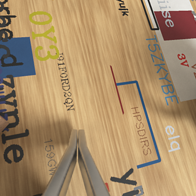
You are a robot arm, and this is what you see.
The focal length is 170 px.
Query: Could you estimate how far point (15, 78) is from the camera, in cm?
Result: approx. 14.7 centimeters
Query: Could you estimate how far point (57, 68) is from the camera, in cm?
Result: approx. 16.3 centimeters
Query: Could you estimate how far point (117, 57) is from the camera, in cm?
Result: approx. 18.9 centimeters
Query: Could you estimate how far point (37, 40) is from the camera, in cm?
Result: approx. 16.4 centimeters
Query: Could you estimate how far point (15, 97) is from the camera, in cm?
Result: approx. 14.3 centimeters
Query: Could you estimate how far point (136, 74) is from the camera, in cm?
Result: approx. 19.2 centimeters
